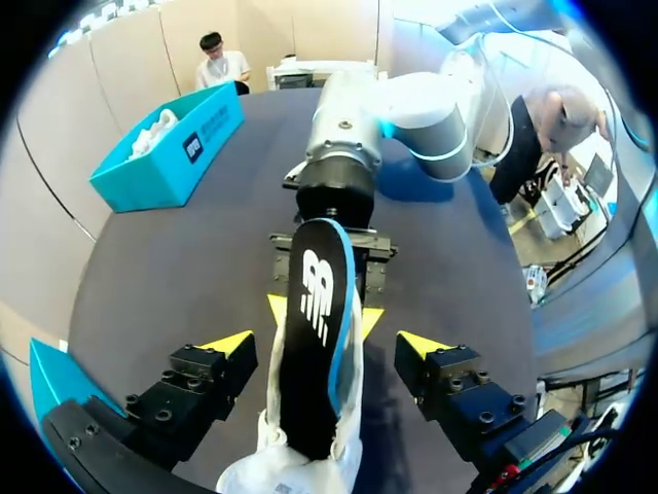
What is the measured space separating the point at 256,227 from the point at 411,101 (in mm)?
284

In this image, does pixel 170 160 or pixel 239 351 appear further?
pixel 170 160

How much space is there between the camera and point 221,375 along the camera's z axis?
0.223 feet

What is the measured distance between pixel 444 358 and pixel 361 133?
0.235m

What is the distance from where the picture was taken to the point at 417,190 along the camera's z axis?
0.362 m

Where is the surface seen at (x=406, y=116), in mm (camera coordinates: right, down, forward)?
(95, -161, 211)

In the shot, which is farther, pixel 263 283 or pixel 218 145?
pixel 218 145

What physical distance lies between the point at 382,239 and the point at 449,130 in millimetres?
168

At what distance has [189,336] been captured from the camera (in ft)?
0.775

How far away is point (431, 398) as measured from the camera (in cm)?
6.1

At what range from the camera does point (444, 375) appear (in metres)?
0.059

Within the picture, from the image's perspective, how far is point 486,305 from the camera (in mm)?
249

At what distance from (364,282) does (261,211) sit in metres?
0.215

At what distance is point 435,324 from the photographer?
0.796 ft

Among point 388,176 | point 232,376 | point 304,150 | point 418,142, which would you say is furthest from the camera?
point 304,150

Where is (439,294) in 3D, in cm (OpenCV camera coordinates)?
(15.2, 5.8, 26.3)

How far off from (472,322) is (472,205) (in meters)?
0.232

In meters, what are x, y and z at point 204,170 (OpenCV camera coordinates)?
(-0.272, -0.181, 0.402)

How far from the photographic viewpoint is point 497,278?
270 mm

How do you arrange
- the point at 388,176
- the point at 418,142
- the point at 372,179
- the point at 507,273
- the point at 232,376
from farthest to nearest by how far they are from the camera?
1. the point at 388,176
2. the point at 507,273
3. the point at 418,142
4. the point at 372,179
5. the point at 232,376

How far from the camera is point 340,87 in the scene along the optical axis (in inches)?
9.66

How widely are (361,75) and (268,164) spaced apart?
250 mm

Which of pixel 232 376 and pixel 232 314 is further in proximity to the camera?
pixel 232 314
